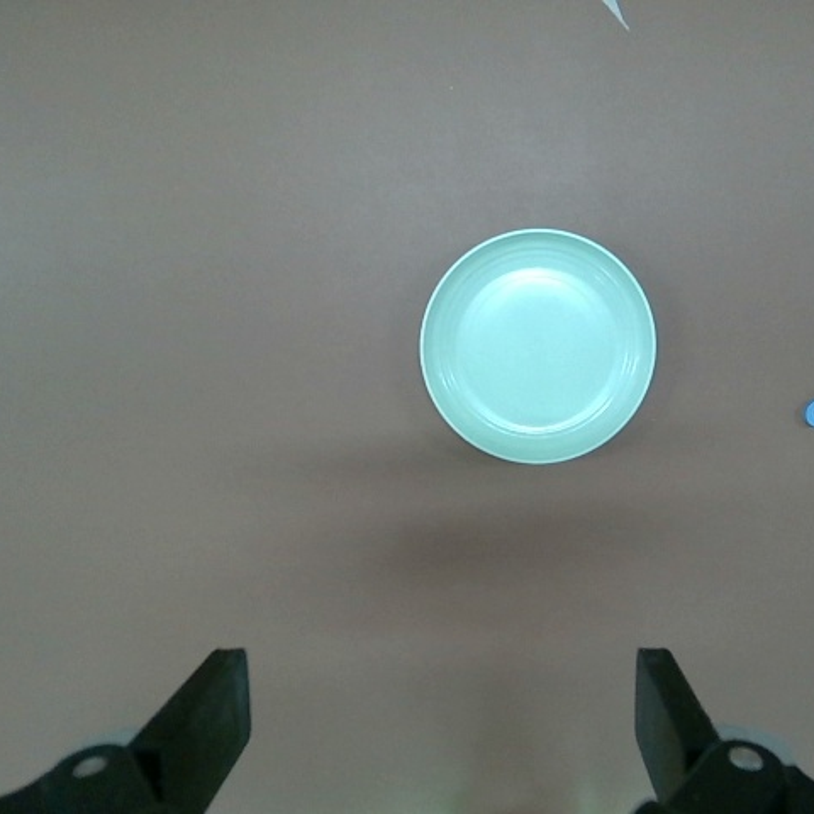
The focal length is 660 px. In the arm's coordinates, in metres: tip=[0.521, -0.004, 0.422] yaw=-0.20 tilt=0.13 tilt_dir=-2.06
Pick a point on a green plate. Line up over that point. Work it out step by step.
Green plate: at (540, 348)
Spot straight below the gripper: (491, 382)
Gap right in the image ≈ 0.043 m
Gap up in the image ≈ 0.029 m
Image right, in the arm's axes = (cos(yaw), sin(yaw)) = (cos(-0.20), sin(-0.20)) = (0.980, -0.199)
Image up, in the arm's axes = (-sin(yaw), cos(yaw)) = (0.199, 0.980)
Move = gap right × image right + gap up × image up = 0.043 × (0.980, -0.199) + 0.029 × (0.199, 0.980) = (0.048, 0.020) m
Goal = tip + move = (0.521, -0.004) + (0.048, 0.020) = (0.569, 0.016) m
Distance to move = √(0.048² + 0.020²) = 0.052 m
Already lined up (within 0.02 m)? 0.052 ≥ 0.02, so no
